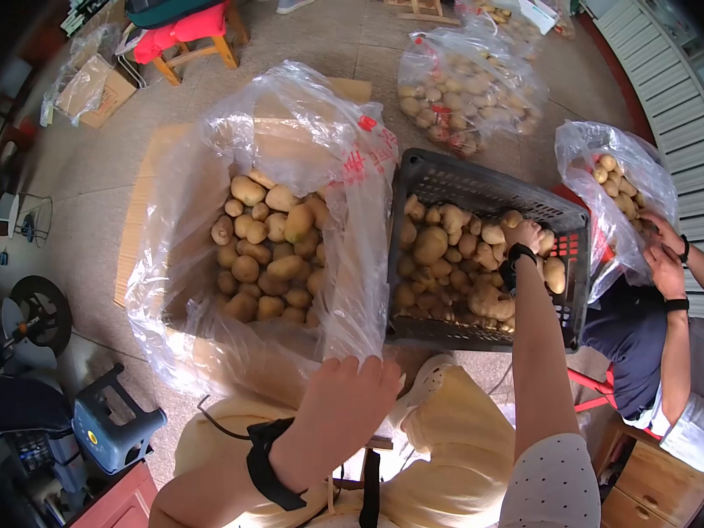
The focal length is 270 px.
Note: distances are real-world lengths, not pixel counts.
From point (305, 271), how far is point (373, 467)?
431 mm

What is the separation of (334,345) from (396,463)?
585mm

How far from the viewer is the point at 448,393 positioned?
49.1 cm

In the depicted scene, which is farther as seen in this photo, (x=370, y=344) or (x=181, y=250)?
(x=181, y=250)

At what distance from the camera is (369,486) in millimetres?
383

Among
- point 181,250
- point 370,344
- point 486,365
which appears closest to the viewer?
point 370,344

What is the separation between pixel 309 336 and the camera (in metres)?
0.40

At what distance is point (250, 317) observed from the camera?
0.52 m

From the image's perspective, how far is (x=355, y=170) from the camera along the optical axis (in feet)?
1.22

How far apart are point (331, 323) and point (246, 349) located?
5.26 inches

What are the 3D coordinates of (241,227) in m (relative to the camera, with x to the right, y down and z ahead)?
(-0.236, -0.081, 0.543)

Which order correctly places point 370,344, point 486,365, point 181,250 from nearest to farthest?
point 370,344
point 181,250
point 486,365

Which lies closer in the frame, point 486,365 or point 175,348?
point 175,348

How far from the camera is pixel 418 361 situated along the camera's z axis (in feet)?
2.28

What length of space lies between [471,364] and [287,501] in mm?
697

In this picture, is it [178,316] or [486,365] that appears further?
[486,365]

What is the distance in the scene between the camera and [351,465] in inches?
26.96

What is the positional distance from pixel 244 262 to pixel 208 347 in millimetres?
190

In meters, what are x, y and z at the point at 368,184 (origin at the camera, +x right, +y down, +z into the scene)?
(0.022, -0.112, 0.372)

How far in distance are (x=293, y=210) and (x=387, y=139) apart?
0.25 meters

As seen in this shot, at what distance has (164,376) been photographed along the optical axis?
1.273 ft

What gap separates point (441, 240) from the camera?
61.0 cm

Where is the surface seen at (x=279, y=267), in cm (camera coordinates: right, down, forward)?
(-13.5, 0.6, 49.5)
